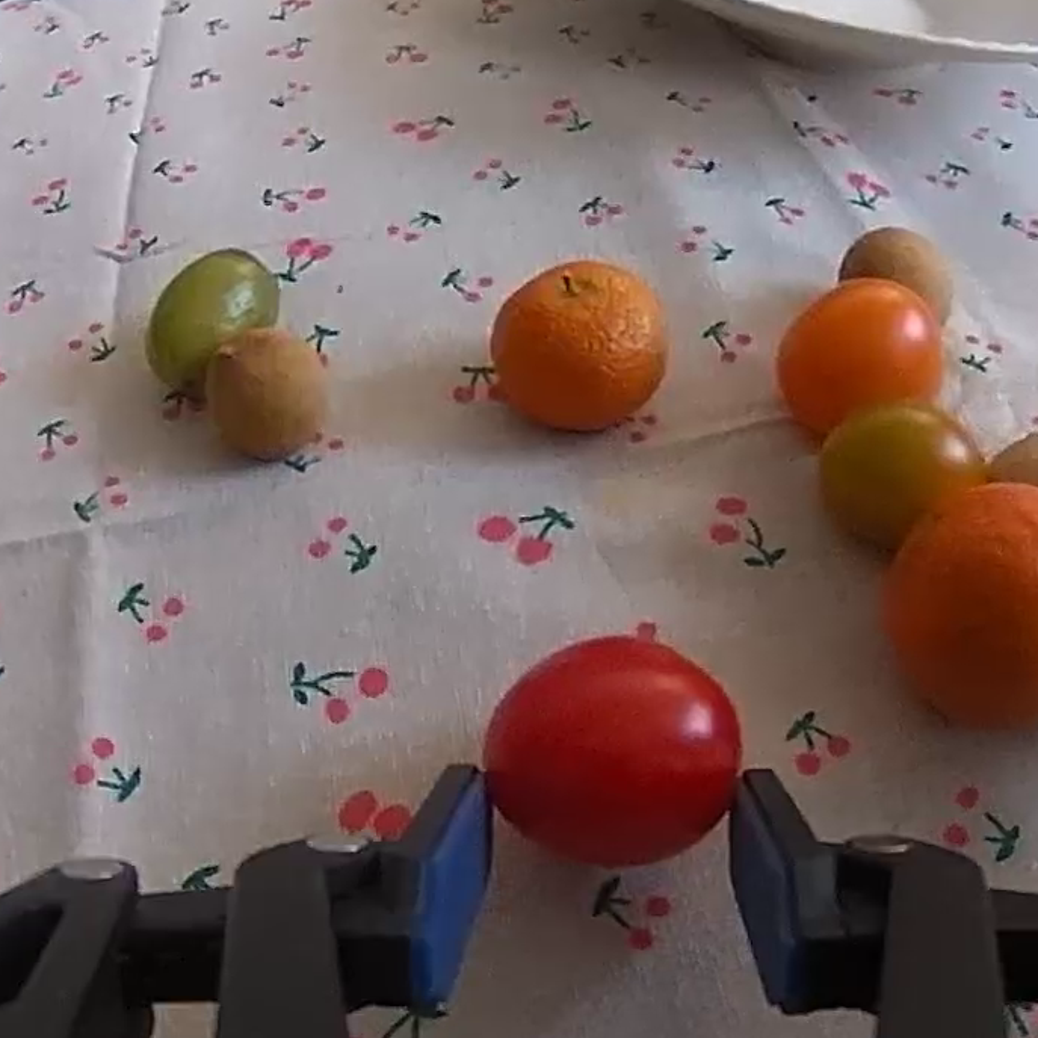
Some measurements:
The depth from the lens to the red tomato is 139 millimetres.
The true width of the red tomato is 33 millimetres.
